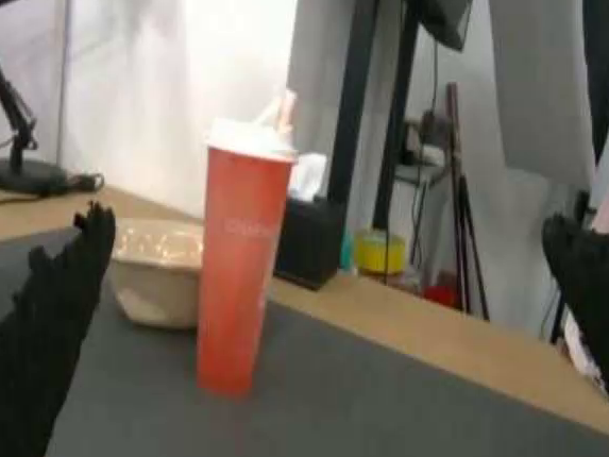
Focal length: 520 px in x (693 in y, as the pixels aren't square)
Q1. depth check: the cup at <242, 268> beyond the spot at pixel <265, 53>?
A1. no

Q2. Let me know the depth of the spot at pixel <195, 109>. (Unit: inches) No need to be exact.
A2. around 41 inches

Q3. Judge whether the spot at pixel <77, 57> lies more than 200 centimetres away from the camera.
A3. no

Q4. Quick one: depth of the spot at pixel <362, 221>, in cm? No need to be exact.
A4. around 150 centimetres

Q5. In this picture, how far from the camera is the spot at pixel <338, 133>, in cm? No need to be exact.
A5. around 107 centimetres

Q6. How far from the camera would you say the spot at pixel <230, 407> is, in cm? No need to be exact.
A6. around 51 centimetres

